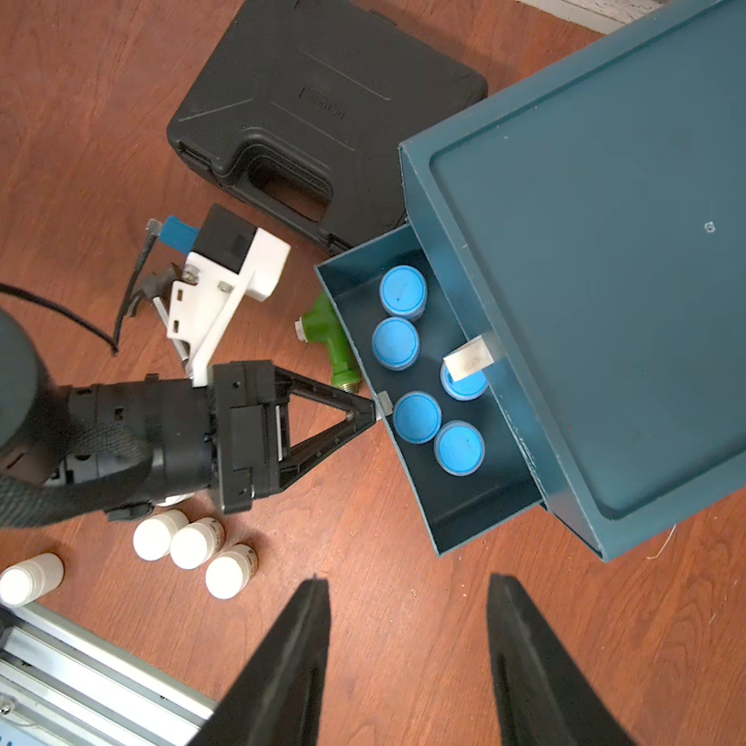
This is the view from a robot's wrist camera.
Tell me the up/down offset of the black case at pixel (317, 86) relative to the end effector's line of sight in the wrist image. Give it in mm. Roughly is fine. Leave out the unit. Positive means up.
129
Test item: indicate whether the black case at pixel (317, 86) is located left or right of the gripper.
left
how far in front of the tool tip is the black case at pixel (317, 86), along the approach
Give it in mm. Roughly is fine. Leave out the unit.
355
How far are the tips of the gripper jaws from the blue can at pixel (405, 286)? Give it in mm. Roughly is fine. Leave out the unit.
228
